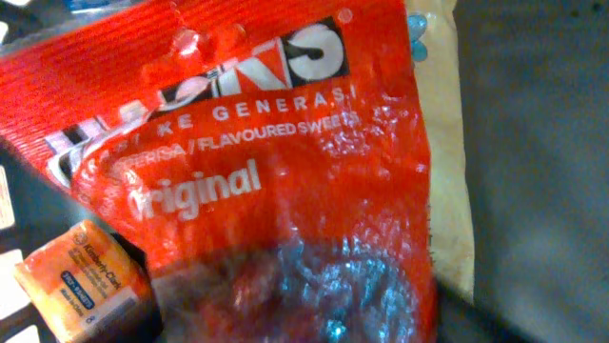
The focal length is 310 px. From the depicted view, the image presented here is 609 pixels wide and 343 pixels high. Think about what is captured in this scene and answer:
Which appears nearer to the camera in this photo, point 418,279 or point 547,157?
point 418,279

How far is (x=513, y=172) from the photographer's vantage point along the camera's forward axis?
0.127 m

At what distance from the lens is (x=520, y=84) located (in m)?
0.122

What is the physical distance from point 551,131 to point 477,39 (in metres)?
0.048

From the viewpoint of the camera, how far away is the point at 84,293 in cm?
9.9

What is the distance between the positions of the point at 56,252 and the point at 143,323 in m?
0.061

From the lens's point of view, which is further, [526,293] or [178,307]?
[526,293]

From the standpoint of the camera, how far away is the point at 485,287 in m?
0.136

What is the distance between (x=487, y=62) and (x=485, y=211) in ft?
0.200

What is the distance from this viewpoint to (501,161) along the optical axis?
0.127 meters

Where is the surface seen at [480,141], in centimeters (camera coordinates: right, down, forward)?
(7.2, -1.3, 12.6)

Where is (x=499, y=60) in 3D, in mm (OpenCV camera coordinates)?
(77, -44, 121)

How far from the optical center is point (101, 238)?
10.7cm

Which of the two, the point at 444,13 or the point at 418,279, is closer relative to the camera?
the point at 418,279

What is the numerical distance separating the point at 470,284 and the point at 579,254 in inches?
1.87

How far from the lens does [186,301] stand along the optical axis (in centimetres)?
6.7

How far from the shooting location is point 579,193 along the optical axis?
0.416 feet
